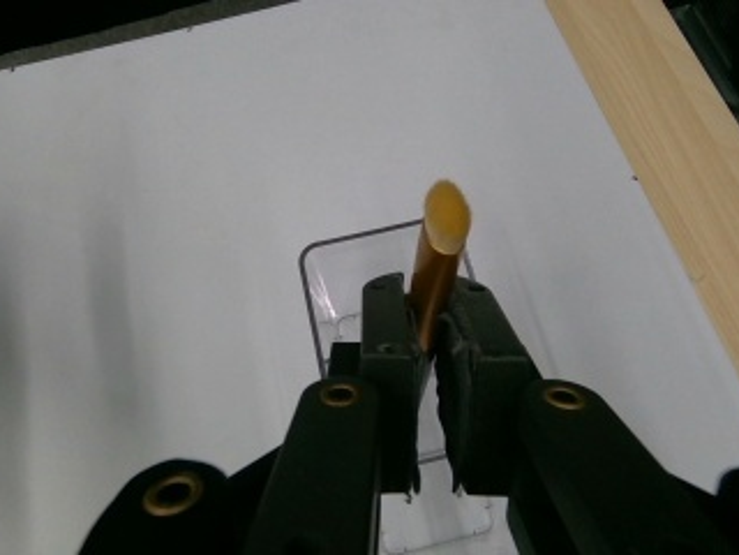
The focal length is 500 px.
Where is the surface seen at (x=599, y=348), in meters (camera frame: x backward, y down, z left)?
(-0.277, 0.039, -0.128)

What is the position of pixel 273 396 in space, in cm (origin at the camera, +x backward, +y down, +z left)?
(-27.3, 6.5, 5.2)

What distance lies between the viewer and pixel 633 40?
37.1 centimetres

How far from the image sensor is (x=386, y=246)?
19.8cm

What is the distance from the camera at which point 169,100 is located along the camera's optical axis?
339 mm

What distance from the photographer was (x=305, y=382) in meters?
0.274

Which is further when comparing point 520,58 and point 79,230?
point 520,58

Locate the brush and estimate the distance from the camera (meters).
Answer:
[442,269], 0.085 meters

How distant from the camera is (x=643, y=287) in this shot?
0.947 feet

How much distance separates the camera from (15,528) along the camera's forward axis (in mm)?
255

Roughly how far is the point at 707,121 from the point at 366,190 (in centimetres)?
25.0

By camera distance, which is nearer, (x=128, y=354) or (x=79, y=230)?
(x=128, y=354)

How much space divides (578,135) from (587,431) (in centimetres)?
30.1

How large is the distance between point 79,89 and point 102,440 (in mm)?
237

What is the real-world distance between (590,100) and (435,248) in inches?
11.99

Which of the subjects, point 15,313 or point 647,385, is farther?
point 15,313

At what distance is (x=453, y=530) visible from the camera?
24.5cm

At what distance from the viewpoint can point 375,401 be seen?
0.071m
